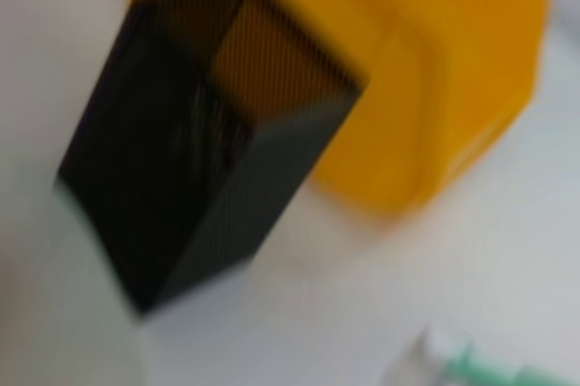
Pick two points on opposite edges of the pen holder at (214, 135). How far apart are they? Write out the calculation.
True span ≈ 9.7 cm
Opposite edges: (96, 81), (285, 207)
Span in pixels = sqrt((285 - 96)^2 + (207 - 81)^2) = 227 px
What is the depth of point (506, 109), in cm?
48.5
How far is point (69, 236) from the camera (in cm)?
33.0
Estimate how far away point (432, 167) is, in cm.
40.6
